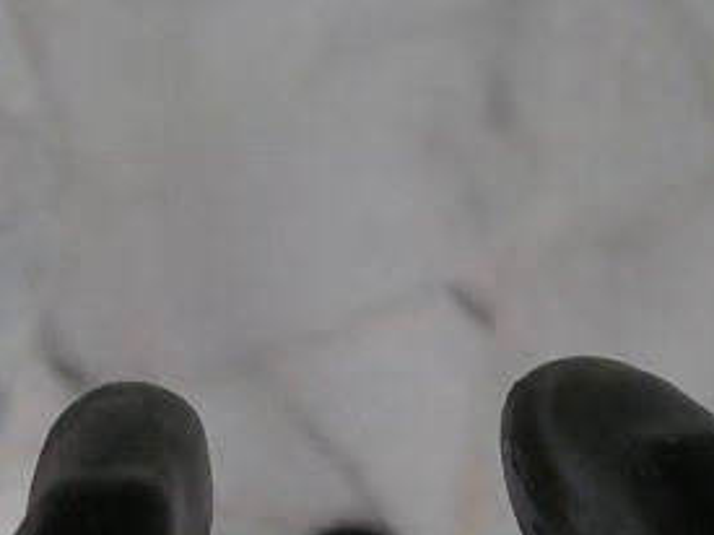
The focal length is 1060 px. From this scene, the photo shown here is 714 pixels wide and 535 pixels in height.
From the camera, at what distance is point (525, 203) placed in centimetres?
66.0

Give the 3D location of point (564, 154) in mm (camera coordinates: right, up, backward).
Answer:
(125, 67, -665)

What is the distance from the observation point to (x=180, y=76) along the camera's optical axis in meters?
0.679

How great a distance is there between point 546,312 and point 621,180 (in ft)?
0.306

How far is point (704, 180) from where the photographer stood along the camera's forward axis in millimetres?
661

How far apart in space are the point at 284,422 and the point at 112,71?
254 mm

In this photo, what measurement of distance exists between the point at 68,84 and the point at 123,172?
7.1cm

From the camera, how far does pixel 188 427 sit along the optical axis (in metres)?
0.084

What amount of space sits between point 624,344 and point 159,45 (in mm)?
348

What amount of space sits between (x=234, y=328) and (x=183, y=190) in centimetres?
9.5

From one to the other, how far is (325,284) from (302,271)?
1.7 centimetres

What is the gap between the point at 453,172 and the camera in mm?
664

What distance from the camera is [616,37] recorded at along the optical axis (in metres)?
0.679

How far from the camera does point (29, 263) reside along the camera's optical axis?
2.155 ft

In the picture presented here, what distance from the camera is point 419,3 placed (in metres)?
0.685

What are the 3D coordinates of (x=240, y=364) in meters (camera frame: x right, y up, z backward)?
(-0.074, -0.061, -0.644)

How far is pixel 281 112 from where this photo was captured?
0.673m

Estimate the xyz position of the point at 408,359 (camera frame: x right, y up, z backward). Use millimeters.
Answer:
(31, -57, -642)
